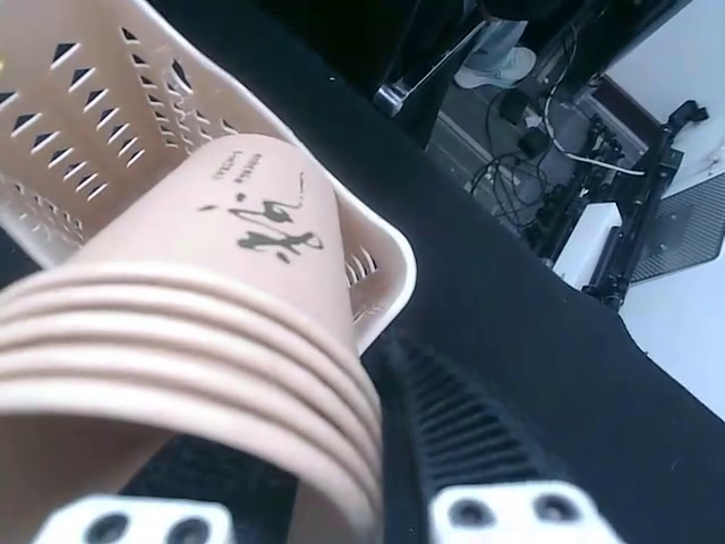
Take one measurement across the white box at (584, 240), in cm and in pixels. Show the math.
True size ≈ 5.7 cm
Endpoints: (572, 233), (602, 250)
Size in pixels = √((602 − 572)² + (250 − 233)²) = 34 px
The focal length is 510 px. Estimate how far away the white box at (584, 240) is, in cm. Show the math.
Distance = focal length × true size / size in pixels = 510 × 5.7 / 34 = 85.5 cm
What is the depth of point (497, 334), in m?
0.367
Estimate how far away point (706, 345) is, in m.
0.666
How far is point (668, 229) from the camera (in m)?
0.835
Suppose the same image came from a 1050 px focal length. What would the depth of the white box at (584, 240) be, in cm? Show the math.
Distance = focal length × true size / size in pixels = 1050 × 5.7 / 34 = 176.0 cm
